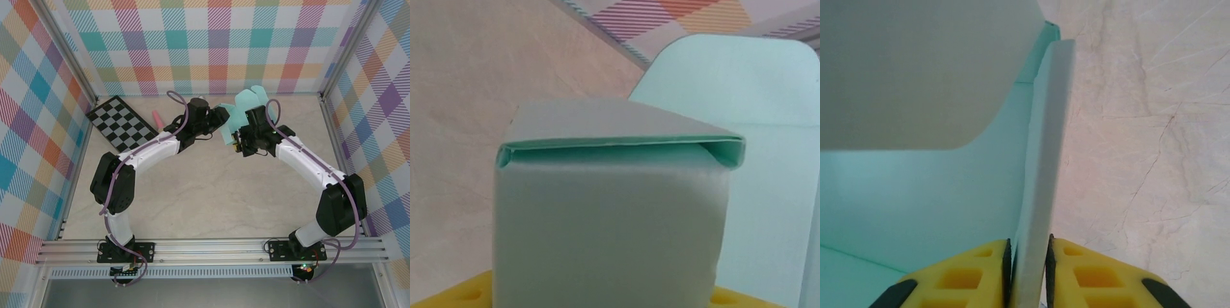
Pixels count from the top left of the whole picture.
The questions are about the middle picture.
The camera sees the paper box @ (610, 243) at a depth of 6 centimetres.
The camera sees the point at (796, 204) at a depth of 19 centimetres.
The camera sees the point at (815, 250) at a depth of 19 centimetres.
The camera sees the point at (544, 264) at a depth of 6 centimetres.
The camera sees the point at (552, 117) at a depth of 9 centimetres.
